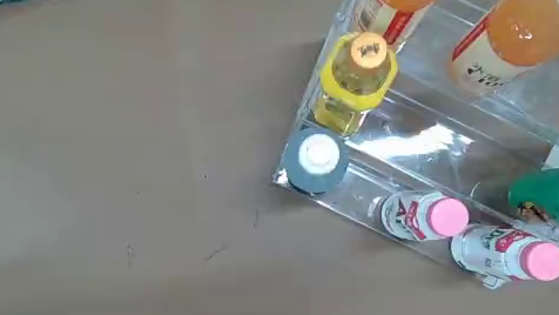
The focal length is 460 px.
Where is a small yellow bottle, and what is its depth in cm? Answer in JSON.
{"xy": [358, 73], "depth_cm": 36.1}
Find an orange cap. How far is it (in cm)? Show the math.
Position in the image: (369, 49)
Edge pixels: (350, 50), (386, 50)
Size in pixels = 386 - 350 = 36 px
Actual size ≈ 2.8 cm
Distance from the camera = focal length * actual size / size in pixels = 460 * 2.8 / 36 = 35.8 cm
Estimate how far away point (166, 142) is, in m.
0.67
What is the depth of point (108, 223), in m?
0.68
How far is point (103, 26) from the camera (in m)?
0.67
